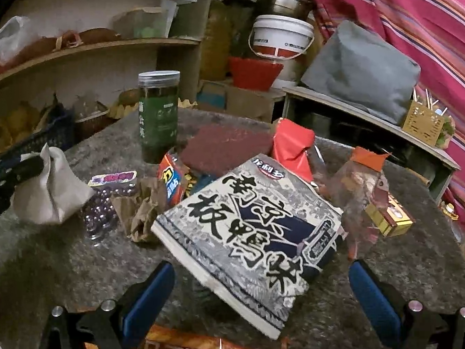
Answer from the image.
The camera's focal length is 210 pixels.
Q1. Which way, right or left, is the wrong direction to pan the camera to centre the small yellow box near (394, 222)?
A) left
B) right
A1. A)

Q2. If x were measured leftward from the right edge, which of the small yellow box near (394, 222) and the image centre would have the higher x, the centre or the object?
A) the object
B) the centre
A2. B)

